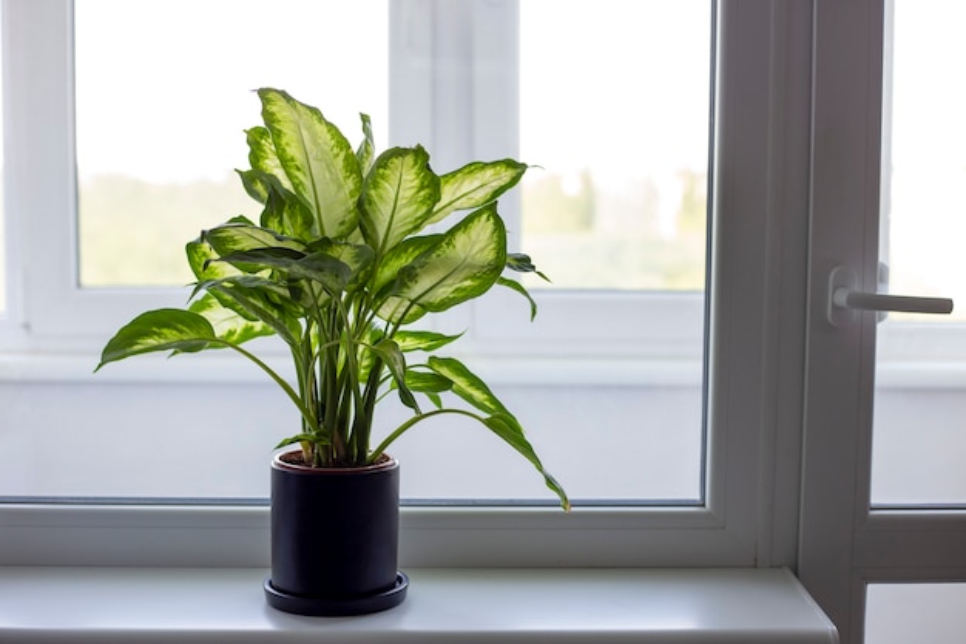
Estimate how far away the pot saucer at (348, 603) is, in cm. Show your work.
Endpoints: (265, 600), (406, 593)
Real span: about 15.3 cm
Apparent span = sqrt((406 - 265)^2 + (600 - 593)^2) = 141 px
Focal length: about 1030 px
Distance = focal length * real span / apparent span = 1030 * 15.3 / 141 = 111.8 cm
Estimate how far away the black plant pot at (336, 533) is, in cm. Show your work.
Endpoints: (300, 450), (300, 614)
Real span: about 17.6 cm
Apparent span = 614 - 450 = 164 px
Distance = focal length * real span / apparent span = 1030 * 17.6 / 164 = 110.5 cm
